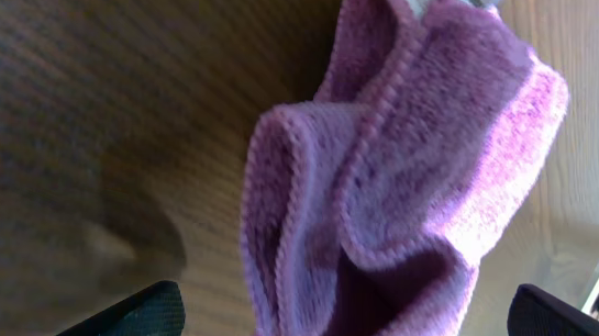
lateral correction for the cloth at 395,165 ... 12 mm right
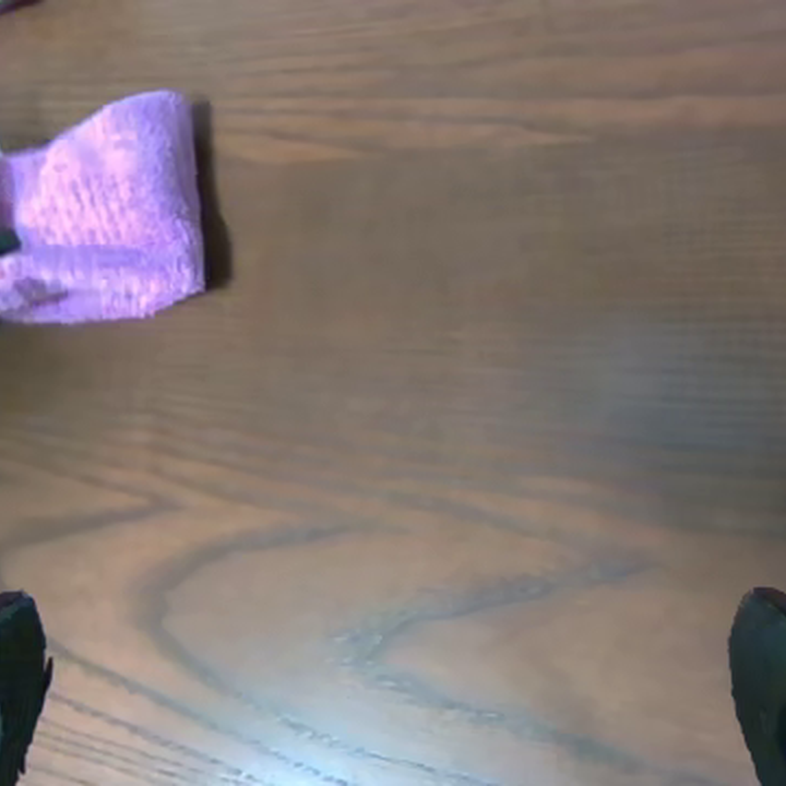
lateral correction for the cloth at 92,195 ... 144 mm left
